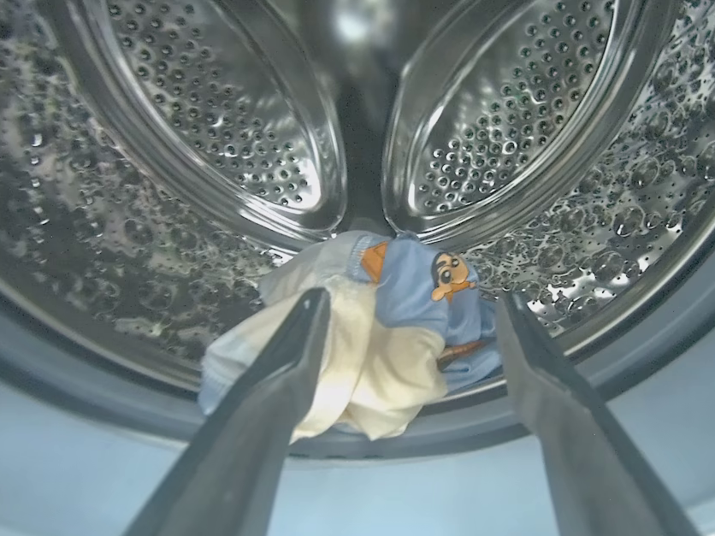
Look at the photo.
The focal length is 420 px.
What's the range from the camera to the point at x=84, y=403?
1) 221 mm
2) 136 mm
1

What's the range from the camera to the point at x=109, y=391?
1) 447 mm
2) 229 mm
2

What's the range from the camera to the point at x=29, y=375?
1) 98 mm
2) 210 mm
2

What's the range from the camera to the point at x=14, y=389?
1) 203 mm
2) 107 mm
1

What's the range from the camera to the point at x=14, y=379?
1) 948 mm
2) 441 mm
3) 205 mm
3

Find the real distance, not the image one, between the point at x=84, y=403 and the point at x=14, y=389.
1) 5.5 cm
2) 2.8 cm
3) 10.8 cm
2

